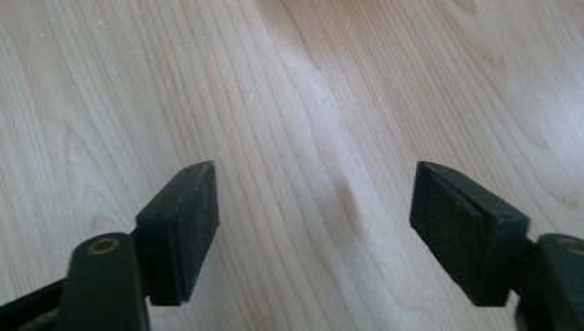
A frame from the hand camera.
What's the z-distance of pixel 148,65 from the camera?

0.153 meters.

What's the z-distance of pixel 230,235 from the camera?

0.145 meters.

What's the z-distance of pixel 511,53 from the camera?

0.163 meters.

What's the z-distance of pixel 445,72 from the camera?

0.160 meters.

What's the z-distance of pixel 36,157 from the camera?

0.145 meters.

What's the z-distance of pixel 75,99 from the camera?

0.150 meters.

